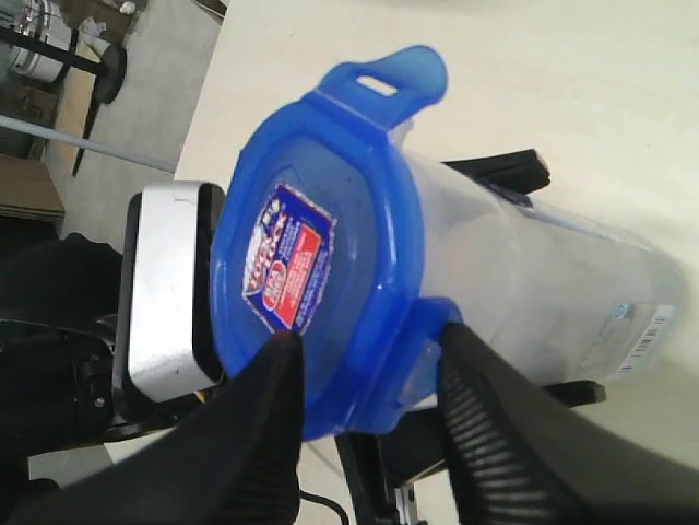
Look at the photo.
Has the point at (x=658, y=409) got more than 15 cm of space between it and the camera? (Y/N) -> Y
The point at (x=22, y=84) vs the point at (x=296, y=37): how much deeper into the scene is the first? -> 290.1 cm
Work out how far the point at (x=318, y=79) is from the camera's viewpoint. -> 44.6 cm
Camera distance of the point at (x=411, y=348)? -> 11.2 cm
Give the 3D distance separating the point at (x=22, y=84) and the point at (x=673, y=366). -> 395.0 cm
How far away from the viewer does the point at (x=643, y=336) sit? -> 21.6 cm
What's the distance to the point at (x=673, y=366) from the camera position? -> 23.8 cm
